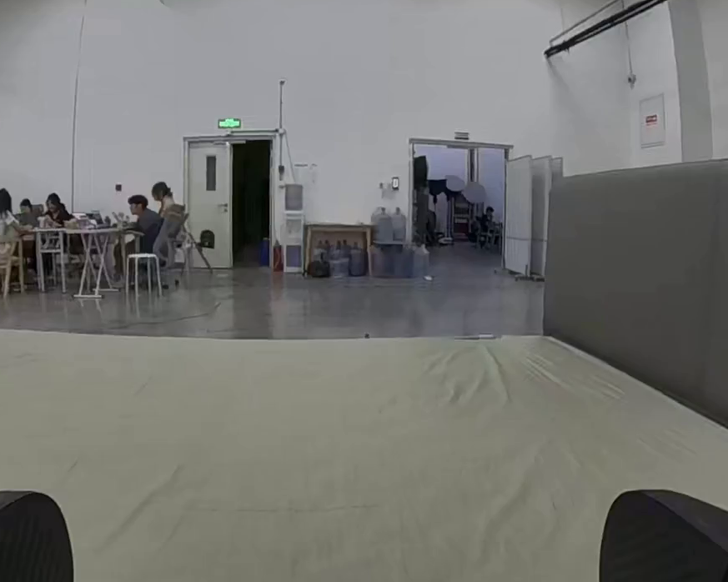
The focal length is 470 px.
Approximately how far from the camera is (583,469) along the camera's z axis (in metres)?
0.656

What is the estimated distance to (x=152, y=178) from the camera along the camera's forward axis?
691.0 centimetres

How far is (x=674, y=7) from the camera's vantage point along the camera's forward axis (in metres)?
6.010

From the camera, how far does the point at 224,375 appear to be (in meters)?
1.063

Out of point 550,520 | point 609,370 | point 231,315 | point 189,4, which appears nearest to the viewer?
point 550,520

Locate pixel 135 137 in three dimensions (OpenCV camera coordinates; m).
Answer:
(-3.648, -2.452, 6.764)

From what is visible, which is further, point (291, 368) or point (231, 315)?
point (231, 315)

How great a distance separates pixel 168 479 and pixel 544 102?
8.440 m

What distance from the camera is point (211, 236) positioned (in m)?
7.063

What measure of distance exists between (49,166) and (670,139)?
10.446 m

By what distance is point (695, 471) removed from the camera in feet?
1.982

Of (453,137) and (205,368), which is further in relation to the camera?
(453,137)

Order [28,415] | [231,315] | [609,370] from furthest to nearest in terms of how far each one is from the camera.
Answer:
[231,315], [609,370], [28,415]

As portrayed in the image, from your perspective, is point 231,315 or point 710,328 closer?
point 710,328

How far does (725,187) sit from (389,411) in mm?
786

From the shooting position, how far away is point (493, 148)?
755.3 cm

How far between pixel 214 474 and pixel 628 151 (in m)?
9.231

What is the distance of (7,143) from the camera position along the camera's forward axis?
21.013ft

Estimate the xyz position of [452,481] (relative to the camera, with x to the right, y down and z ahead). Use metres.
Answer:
(0.129, 0.274, 0.643)

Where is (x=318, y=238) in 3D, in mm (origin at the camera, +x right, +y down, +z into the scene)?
(-661, -780, 6934)

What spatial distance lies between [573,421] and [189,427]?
2.320 feet

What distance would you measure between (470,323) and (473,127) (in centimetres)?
451.4

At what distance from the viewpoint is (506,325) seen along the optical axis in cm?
409.5
